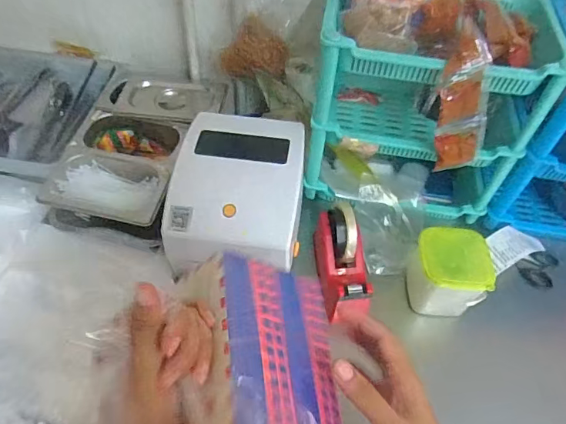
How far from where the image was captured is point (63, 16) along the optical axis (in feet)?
2.603

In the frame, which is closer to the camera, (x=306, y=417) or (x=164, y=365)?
(x=164, y=365)

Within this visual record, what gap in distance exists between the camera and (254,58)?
0.717m

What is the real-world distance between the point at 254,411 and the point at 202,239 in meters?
0.315

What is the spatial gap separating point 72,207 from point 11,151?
0.198m

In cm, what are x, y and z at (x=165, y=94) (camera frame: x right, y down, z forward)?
(-20.1, -20.1, 77.2)

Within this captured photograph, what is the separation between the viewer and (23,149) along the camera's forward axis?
0.769 metres

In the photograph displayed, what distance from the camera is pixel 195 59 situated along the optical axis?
0.766 meters

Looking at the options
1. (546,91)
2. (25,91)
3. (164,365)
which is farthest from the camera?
(25,91)

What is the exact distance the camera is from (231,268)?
34.7 centimetres

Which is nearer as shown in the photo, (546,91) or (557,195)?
(546,91)

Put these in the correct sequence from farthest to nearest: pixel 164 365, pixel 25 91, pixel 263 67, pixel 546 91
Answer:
pixel 25 91 → pixel 263 67 → pixel 546 91 → pixel 164 365

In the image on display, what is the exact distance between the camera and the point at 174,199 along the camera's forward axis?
58.3 cm

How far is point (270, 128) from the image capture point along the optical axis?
0.650 m

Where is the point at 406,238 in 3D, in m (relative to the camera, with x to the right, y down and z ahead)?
(0.196, 0.042, 0.716)

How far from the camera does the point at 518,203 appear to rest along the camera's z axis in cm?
80.3

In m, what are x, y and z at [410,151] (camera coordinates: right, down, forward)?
(0.185, -0.087, 0.653)

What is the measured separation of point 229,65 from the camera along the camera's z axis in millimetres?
729

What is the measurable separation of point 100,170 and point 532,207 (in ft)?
2.388

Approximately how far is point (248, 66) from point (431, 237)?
1.273 feet

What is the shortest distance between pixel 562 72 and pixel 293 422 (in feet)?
1.561

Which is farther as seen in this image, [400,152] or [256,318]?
[400,152]

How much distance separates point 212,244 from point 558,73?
0.454 metres
